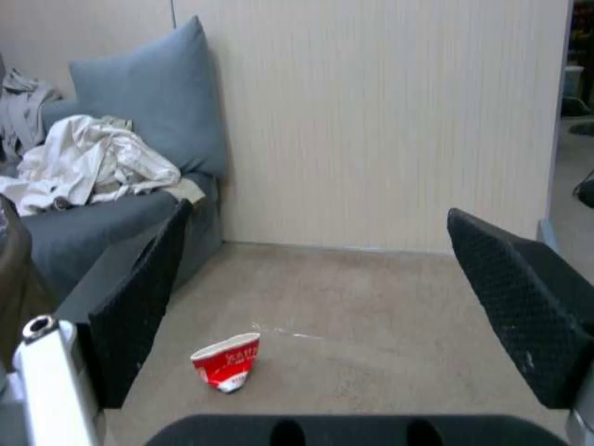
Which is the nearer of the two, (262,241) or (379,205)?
(379,205)

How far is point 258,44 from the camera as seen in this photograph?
1.101m

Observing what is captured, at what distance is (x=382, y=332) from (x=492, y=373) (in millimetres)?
247

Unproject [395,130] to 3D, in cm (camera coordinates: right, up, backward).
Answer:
(33.0, 23.5, -101.7)

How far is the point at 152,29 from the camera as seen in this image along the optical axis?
4.049ft

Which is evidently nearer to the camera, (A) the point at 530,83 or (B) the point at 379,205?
(A) the point at 530,83

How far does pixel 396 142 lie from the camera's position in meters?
1.024

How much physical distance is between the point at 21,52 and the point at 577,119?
12.579 ft

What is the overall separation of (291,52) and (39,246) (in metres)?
0.854

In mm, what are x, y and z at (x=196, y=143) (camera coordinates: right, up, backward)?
(-380, 227, -1141)

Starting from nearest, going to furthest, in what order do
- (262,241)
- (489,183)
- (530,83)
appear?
(530,83) → (489,183) → (262,241)

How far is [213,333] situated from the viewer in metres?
0.883

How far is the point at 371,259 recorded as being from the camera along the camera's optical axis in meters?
1.107

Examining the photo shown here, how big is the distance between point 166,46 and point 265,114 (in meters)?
0.394

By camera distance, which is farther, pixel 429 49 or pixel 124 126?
pixel 124 126

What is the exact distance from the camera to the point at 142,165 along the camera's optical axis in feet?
3.432

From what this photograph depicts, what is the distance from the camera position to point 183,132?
1.131 metres

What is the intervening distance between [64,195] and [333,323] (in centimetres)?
89.0

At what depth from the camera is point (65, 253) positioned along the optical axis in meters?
0.737

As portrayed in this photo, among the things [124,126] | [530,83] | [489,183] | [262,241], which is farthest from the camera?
[262,241]

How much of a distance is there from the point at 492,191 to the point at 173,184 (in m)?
1.068

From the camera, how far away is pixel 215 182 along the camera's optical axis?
4.084 ft

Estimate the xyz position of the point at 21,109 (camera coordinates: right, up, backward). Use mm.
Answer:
(-1314, 409, -1430)
